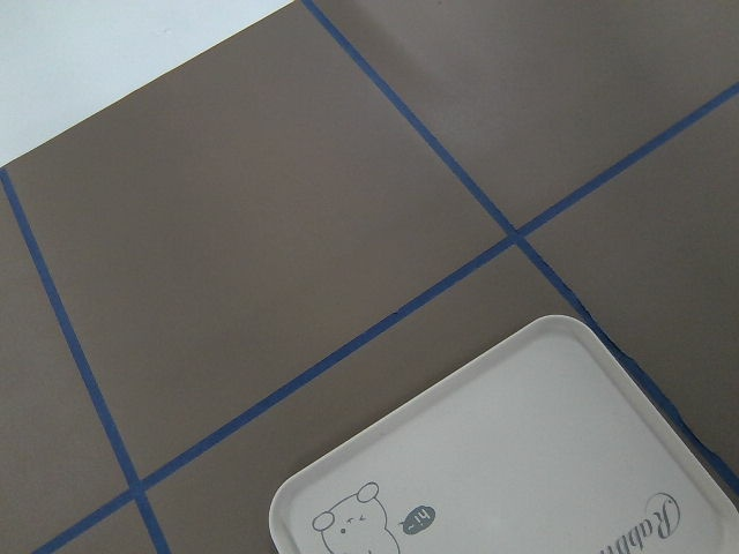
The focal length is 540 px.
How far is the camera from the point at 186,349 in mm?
494

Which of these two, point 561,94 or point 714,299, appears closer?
point 714,299

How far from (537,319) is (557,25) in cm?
34.1

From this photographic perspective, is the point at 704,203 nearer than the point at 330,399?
No

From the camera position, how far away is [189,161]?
572 mm

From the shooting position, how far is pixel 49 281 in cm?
53.6

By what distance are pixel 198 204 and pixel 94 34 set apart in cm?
45.3

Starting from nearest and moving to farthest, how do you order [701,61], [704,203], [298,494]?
[298,494], [704,203], [701,61]

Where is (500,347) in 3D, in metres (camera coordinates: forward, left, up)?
(0.460, -0.112, -0.058)

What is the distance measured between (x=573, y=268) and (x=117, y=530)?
450 mm

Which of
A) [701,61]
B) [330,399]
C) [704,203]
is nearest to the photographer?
[330,399]

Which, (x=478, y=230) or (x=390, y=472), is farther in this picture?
(x=478, y=230)

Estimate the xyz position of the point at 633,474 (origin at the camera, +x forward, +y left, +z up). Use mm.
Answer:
(415, -204, -151)

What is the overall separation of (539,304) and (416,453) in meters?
0.168

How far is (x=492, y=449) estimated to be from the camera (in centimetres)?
43.4

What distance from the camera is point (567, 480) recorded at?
419 millimetres

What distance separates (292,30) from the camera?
2.050 ft

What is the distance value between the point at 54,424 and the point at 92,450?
47 mm

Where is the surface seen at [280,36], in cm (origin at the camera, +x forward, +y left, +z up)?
(62.4, 10.5, 28.4)

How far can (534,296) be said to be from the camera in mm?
479

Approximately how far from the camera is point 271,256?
0.520 meters

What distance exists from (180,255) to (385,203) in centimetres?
20.8

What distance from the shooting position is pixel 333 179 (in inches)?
21.47
